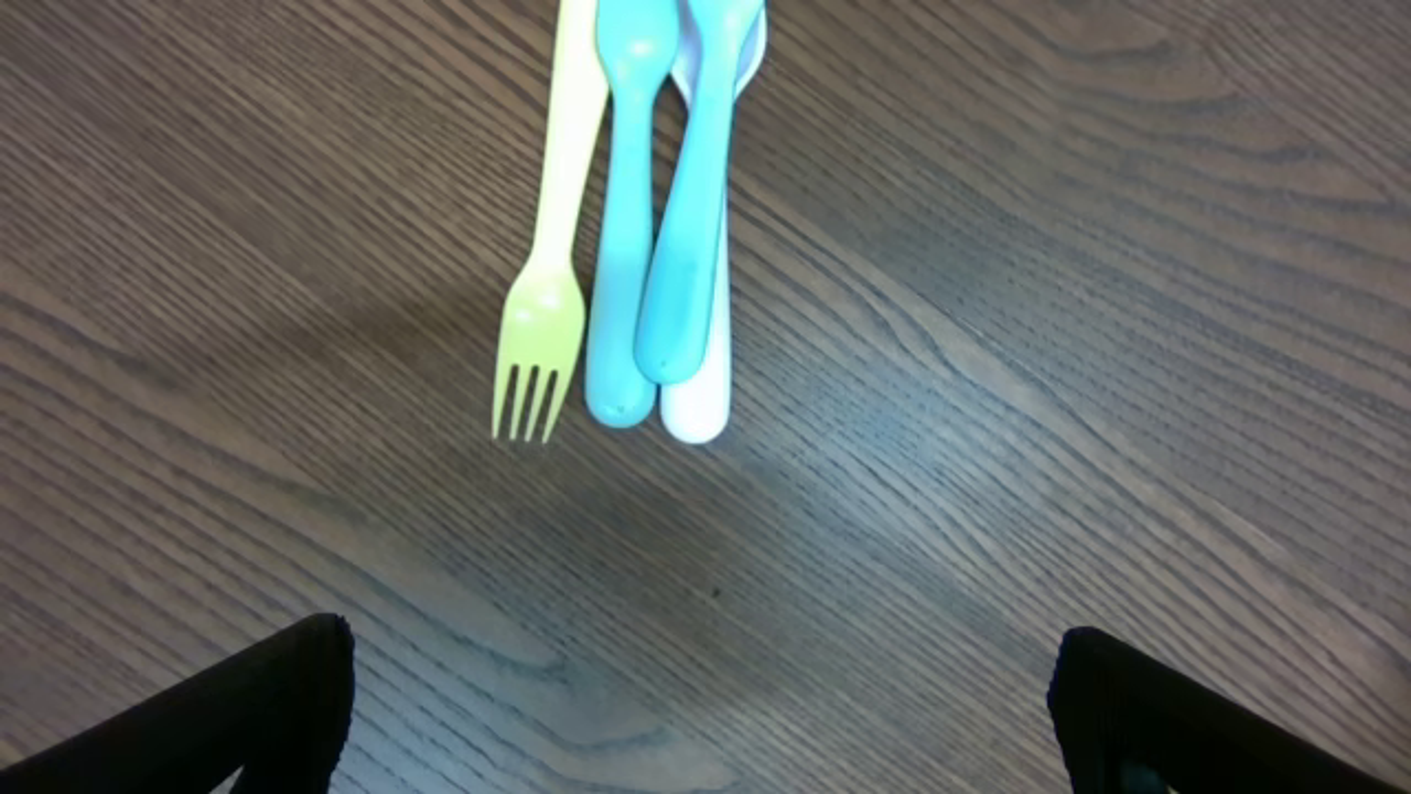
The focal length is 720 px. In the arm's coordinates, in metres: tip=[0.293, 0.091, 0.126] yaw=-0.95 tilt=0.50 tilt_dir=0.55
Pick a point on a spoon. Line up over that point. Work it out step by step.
Spoon: pixel (697, 398)
Going straight down, the gripper lands at: (686, 523)
Error right in the picture ≈ 0.003 m
Error up in the picture ≈ 0.040 m
Picture right, in the arm's axes = (cos(yaw), sin(yaw)) = (cos(-0.95), sin(-0.95)) = (0.582, -0.813)
Picture up, in the arm's axes = (-sin(yaw), cos(yaw)) = (0.813, 0.582)
Move = error right × picture right + error up × picture up = 0.003 × (0.582, -0.813) + 0.040 × (0.813, 0.582) = (0.034, 0.021) m
Target = tip + move = (0.293, 0.091) + (0.034, 0.021) = (0.327, 0.112) m
Length of the move = √(0.034² + 0.021²) = 0.040 m
Already lined up (within 0.02 m)? 0.040 ≥ 0.02, so no
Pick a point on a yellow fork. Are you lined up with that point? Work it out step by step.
Yellow fork: pixel (541, 323)
Going straight down, the gripper lands at: (686, 523)
Error right in the picture ≈ -0.046 m
Error up in the picture ≈ 0.063 m
Picture right, in the arm's axes = (cos(yaw), sin(yaw)) = (cos(-0.95), sin(-0.95)) = (0.582, -0.813)
Picture up, in the arm's axes = (-sin(yaw), cos(yaw)) = (0.813, 0.582)
Move = error right × picture right + error up × picture up = -0.046 × (0.582, -0.813) + 0.063 × (0.813, 0.582) = (0.024, 0.074) m
Target = tip + move = (0.293, 0.091) + (0.024, 0.074) = (0.317, 0.165) m
Length of the move = √(0.024² + 0.074²) = 0.078 m
Lined up (within 0.02 m)? 0.078 ≥ 0.02, so no
